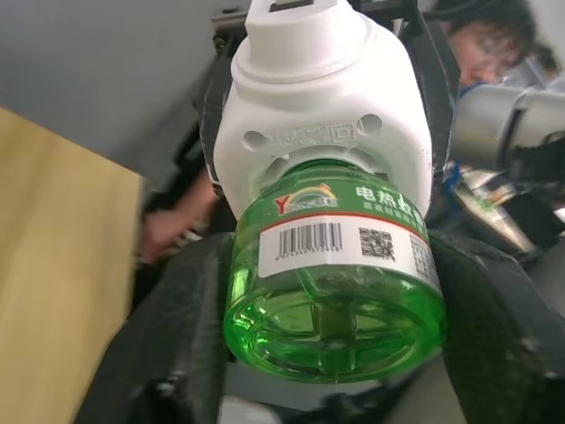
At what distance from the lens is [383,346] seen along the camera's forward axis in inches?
3.25

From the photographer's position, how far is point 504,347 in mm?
63

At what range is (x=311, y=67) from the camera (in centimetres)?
8.9

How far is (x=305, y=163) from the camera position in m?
0.099

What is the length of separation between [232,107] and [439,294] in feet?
0.196

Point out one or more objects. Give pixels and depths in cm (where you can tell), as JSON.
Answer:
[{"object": "green liquid bottle", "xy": [332, 286], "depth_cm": 6.9}, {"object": "person", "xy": [490, 32]}]

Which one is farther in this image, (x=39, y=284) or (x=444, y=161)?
(x=39, y=284)

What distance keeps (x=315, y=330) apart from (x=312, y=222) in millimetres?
20

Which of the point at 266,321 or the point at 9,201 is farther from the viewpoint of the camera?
the point at 9,201

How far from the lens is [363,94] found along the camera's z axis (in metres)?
0.089

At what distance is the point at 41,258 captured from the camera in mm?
399

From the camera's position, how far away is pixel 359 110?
89 millimetres

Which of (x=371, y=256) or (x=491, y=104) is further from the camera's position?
(x=491, y=104)

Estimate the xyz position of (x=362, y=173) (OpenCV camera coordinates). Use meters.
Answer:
(0.015, -0.007, 0.084)

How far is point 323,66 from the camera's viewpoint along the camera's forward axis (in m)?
0.089

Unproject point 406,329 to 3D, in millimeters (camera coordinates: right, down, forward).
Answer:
(22, 21, 78)

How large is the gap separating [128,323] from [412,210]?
0.180 ft
